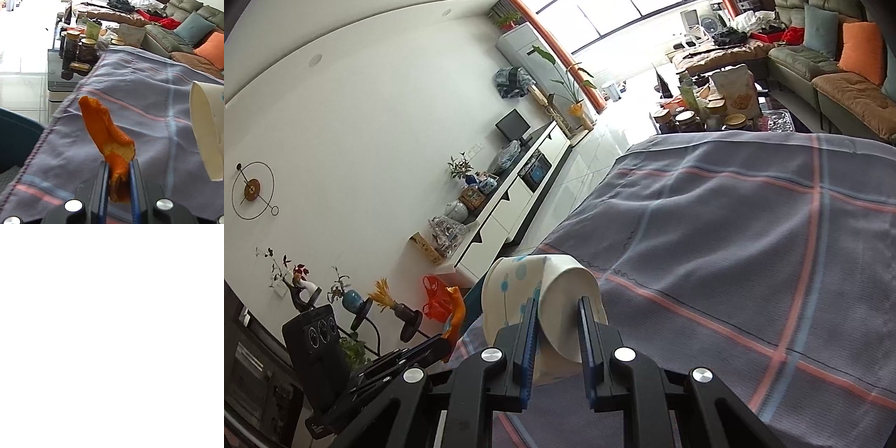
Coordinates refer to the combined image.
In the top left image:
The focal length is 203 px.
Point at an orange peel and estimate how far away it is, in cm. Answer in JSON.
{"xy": [108, 133], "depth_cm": 13.6}
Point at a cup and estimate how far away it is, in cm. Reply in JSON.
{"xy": [222, 130], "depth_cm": 15.8}
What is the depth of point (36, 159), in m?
0.17
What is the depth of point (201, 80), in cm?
39.9
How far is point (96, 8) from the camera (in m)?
2.25
